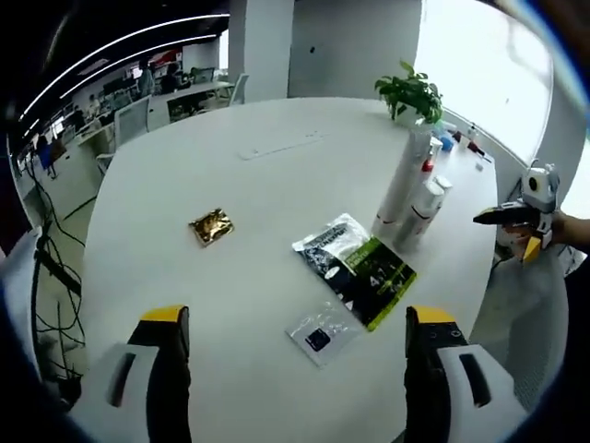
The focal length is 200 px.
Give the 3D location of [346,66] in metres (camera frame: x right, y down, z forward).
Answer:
(0.712, -2.308, 2.181)

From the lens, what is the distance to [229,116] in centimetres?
70.9

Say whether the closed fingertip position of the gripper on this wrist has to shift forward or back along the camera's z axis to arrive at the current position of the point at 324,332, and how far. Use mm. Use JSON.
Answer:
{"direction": "forward", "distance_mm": 73}

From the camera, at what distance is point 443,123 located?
1075 mm

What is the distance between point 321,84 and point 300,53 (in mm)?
809

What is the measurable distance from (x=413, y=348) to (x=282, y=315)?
171mm

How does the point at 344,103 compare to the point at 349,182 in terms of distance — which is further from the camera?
the point at 344,103

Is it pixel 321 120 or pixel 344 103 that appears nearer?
pixel 321 120

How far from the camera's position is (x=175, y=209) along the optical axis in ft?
1.038

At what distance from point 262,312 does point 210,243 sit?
132 mm

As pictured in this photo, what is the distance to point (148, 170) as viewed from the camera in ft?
1.361

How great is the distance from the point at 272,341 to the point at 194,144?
0.576 m

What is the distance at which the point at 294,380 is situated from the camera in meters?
0.157

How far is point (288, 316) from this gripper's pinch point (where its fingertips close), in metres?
0.106

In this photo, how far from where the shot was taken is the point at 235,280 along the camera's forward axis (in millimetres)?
237

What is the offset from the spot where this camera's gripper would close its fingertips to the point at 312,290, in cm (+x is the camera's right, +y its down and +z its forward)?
(1.9, 3.6, 11.1)

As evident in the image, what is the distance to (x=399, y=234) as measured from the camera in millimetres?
267

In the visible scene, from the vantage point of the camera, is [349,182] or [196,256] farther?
[349,182]

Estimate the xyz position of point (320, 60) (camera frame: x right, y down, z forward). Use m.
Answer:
(0.359, -2.657, 2.401)

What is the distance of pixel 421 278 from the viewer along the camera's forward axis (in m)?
0.249

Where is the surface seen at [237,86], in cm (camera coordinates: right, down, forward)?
(-55.9, -123.2, 140.8)

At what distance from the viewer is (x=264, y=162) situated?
0.436 metres

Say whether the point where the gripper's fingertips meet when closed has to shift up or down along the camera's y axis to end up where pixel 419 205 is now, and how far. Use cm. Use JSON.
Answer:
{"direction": "up", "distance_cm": 7.2}

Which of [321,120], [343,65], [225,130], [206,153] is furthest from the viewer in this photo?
[343,65]

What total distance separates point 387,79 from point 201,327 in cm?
122.7

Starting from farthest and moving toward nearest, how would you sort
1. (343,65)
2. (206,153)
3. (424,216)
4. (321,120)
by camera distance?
(343,65), (321,120), (206,153), (424,216)

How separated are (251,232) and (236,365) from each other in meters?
0.191
